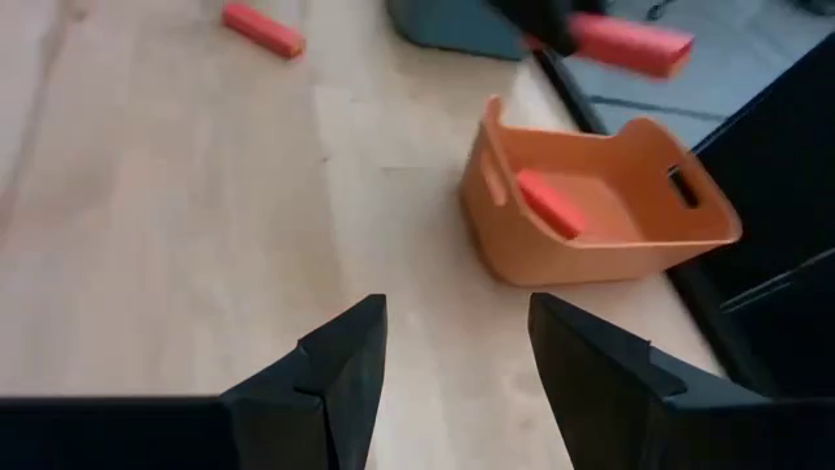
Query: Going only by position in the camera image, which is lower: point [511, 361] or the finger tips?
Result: point [511, 361]
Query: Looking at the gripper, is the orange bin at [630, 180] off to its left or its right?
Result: right
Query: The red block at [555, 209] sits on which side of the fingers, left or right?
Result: right
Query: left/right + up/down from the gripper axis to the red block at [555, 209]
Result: 10.8 centimetres to the right, 5.3 centimetres down
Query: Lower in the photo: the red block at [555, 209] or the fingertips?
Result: the fingertips
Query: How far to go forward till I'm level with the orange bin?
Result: approx. 30.9 centimetres
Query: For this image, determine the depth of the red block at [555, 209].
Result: approx. 37.3 centimetres
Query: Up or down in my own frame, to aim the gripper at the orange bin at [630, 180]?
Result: down
